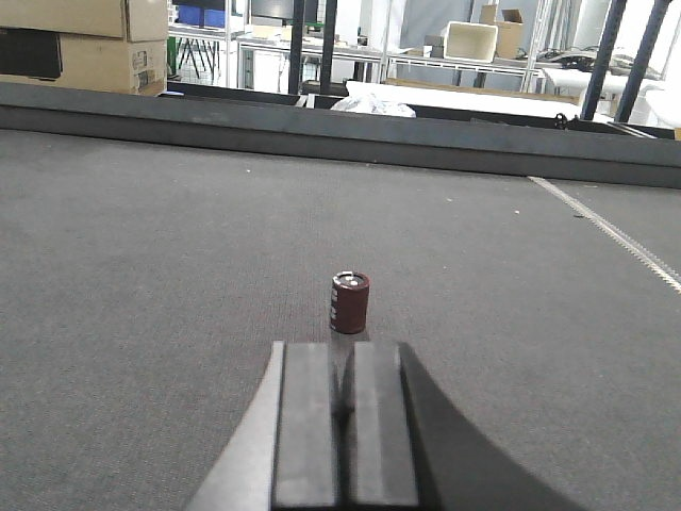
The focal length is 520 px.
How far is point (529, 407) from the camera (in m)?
0.356
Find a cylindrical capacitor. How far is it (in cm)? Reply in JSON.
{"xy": [350, 303], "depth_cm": 40.8}
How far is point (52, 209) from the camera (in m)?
0.594
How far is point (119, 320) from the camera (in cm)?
40.3
